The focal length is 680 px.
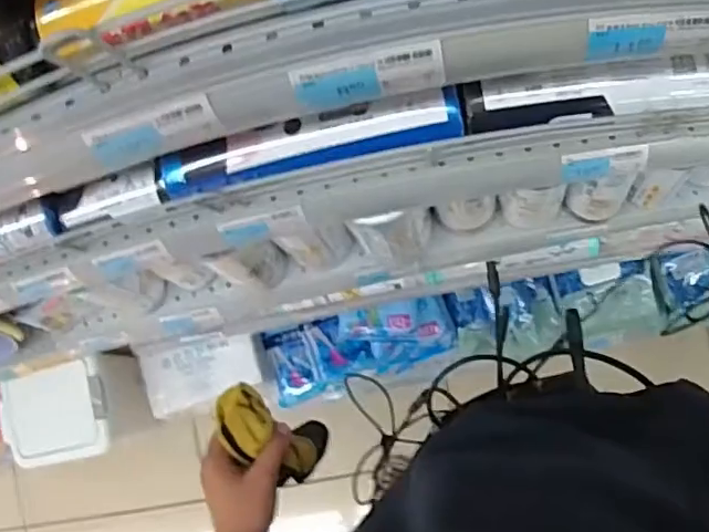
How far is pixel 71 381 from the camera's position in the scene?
1138 millimetres

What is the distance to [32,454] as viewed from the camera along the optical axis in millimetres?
1163

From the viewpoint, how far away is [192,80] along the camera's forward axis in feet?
1.186

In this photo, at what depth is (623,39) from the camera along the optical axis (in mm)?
337

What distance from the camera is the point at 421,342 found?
4.055 feet

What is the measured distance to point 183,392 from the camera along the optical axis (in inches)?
46.51
